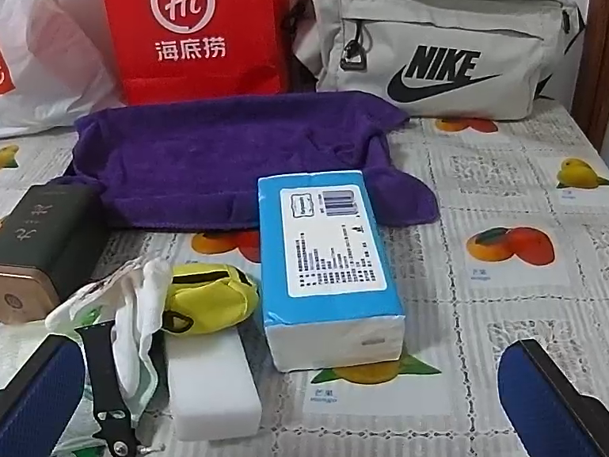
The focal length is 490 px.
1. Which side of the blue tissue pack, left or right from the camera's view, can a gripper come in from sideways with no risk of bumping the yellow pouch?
right
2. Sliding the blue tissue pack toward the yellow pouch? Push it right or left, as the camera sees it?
left
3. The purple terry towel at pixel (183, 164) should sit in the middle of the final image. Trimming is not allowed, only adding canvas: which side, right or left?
left
